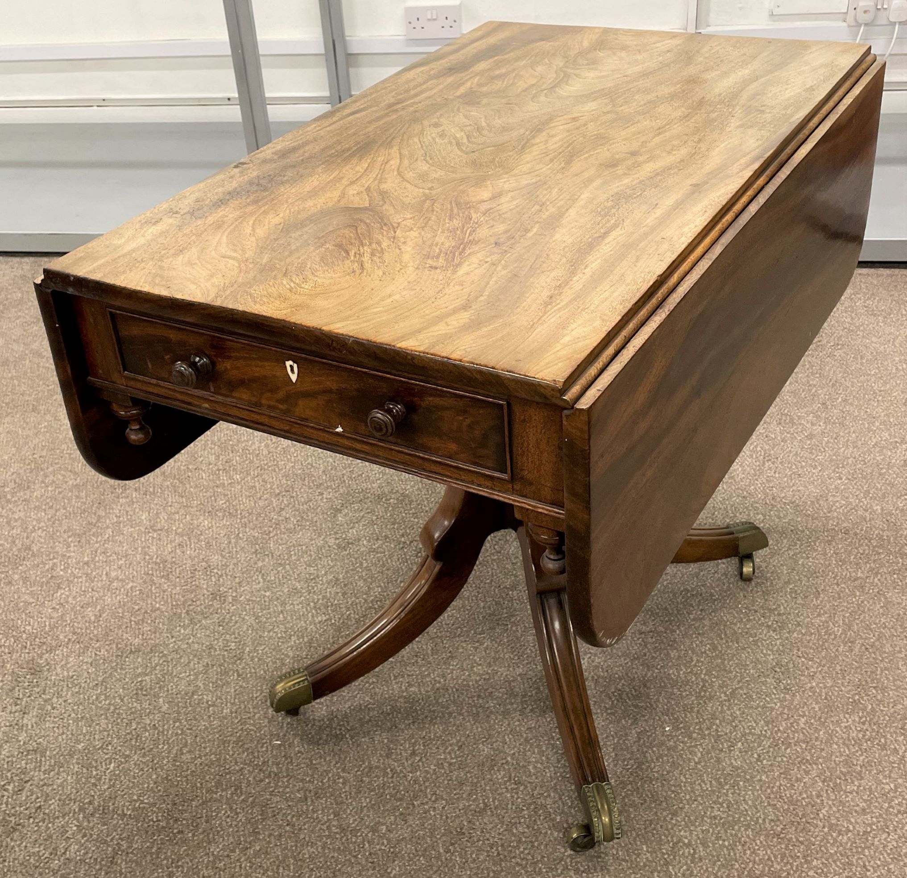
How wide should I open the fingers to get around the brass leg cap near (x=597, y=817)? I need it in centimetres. 4.1 centimetres.
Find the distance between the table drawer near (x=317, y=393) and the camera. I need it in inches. 64.1 inches.
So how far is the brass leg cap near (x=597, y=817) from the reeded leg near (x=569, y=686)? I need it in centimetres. 17.2 centimetres.
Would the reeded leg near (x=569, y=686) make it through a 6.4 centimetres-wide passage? Yes.
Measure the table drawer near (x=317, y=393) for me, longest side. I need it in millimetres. 388 millimetres.
